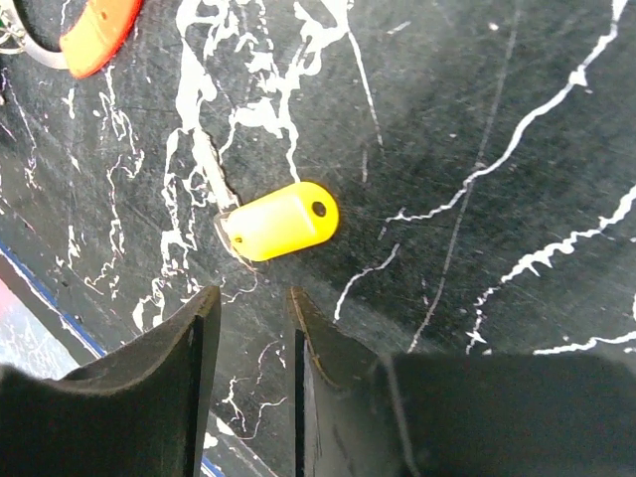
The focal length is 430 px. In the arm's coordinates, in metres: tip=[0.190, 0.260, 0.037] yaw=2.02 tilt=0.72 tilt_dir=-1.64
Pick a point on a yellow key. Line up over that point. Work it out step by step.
Yellow key: at (281, 224)
Where the gripper would land: (288, 263)
Gap right in the image ≈ 0.003 m
Gap up in the image ≈ 0.022 m
Image right, in the arm's axes = (cos(yaw), sin(yaw)) = (cos(2.02), sin(2.02)) = (-0.434, 0.901)
Image up, in the arm's axes = (-sin(yaw), cos(yaw)) = (-0.901, -0.434)
Move = gap right × image right + gap up × image up = 0.003 × (-0.434, 0.901) + 0.022 × (-0.901, -0.434) = (-0.021, -0.007) m
Goal = tip + move = (0.190, 0.260) + (-0.021, -0.007) = (0.169, 0.253) m
Length of the move = √((-0.021)² + (-0.007)²) = 0.022 m
Lined up to begin with (within 0.02 m)? 0.022 ≥ 0.02, so no
